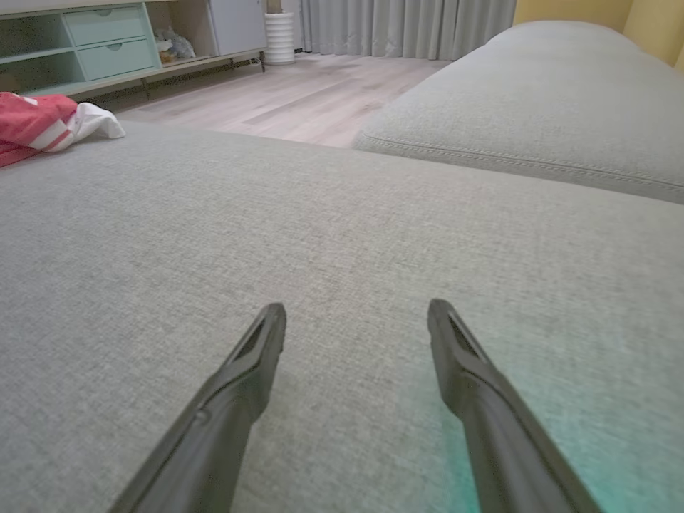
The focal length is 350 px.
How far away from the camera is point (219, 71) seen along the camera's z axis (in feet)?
9.686

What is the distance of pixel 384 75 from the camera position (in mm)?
2668

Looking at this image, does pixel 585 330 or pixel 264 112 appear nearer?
pixel 585 330

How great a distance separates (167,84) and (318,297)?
9.797ft

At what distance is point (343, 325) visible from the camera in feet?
0.396

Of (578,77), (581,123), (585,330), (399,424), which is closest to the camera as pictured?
(399,424)

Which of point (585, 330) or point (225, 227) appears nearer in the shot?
point (585, 330)

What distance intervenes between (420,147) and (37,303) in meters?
0.398

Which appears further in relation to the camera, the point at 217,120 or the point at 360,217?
the point at 217,120

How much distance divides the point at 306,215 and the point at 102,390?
11.7 centimetres

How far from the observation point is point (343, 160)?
262 millimetres

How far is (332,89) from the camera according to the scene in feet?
7.650

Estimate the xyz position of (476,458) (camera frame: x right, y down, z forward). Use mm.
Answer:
(27, 40, 66)

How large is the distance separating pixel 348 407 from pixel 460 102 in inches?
19.17

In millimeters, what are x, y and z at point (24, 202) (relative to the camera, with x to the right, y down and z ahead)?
(-199, -34, 221)

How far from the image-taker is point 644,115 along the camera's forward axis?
42.7 centimetres

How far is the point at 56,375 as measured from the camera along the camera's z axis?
0.365ft

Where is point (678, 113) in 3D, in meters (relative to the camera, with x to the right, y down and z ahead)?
(0.436, -0.187, 0.441)

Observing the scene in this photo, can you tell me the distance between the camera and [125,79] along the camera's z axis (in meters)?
1.948

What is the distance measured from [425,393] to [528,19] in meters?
2.777

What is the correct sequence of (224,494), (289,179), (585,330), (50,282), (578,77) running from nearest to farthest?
(224,494), (585,330), (50,282), (289,179), (578,77)

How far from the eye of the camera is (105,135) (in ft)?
1.130

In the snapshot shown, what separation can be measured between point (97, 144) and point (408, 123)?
0.343 meters
